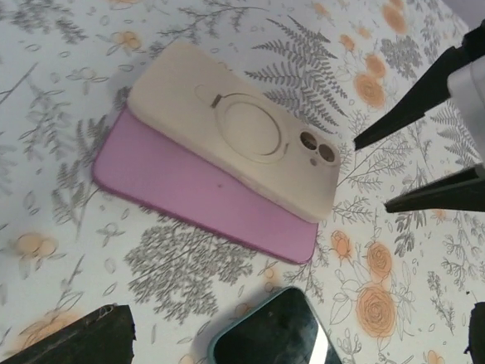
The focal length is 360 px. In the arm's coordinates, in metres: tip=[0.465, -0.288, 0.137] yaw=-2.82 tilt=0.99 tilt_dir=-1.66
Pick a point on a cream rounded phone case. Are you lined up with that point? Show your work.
Cream rounded phone case: at (191, 99)
Spot straight below the gripper: (180, 341)
Offset right in the image ≈ -0.016 m (measured parallel to the ground, though from here the point appears right of the landing spot)
Offset up in the image ≈ 0.141 m
Image right, in the arm's axes = (cos(yaw), sin(yaw)) = (cos(-2.82), sin(-2.82)) = (-0.949, -0.316)
Image up, in the arm's axes = (-sin(yaw), cos(yaw)) = (0.316, -0.949)
Move = offset right · image right + offset up · image up = -0.016 · (-0.949, -0.316) + 0.141 · (0.316, -0.949) = (0.060, -0.129) m
Target = tip + move = (0.465, -0.288) + (0.060, -0.129) = (0.525, -0.417) m
Distance to move = √(0.060² + (-0.129)²) = 0.142 m
Lined up (within 0.02 m)? 0.142 ≥ 0.02, so no
